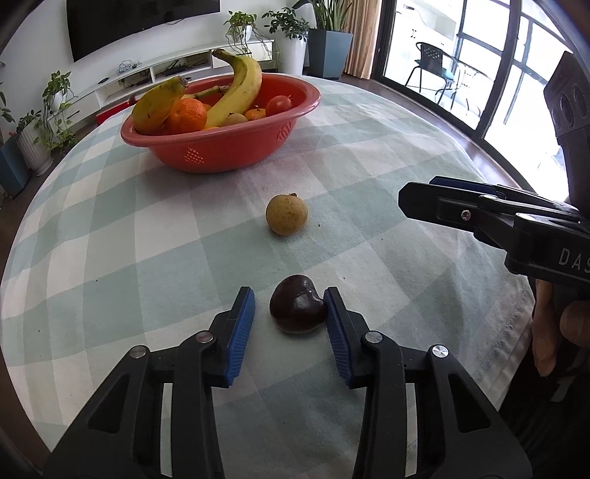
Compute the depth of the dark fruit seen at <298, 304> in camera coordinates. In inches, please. About 4.2 in.
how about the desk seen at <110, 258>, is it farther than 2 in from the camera Yep.
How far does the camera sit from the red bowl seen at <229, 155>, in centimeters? About 16.1 cm.
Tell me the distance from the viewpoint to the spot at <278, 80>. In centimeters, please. About 22.1 cm.
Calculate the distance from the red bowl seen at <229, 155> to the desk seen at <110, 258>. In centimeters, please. About 12.3 cm.
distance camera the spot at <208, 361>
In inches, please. About 2.7 in.
